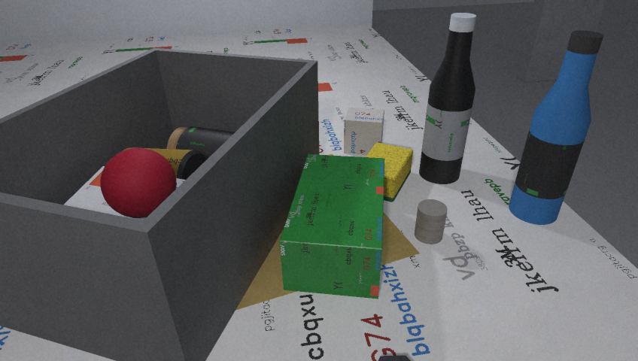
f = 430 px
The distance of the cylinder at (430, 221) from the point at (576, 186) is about 162.8 centimetres.
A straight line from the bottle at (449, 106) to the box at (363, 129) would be 15.8 centimetres long.
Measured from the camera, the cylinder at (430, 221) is 50.9 centimetres away.
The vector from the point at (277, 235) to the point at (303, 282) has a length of 9.8 centimetres.
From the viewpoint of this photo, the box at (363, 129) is 69.2 centimetres away.
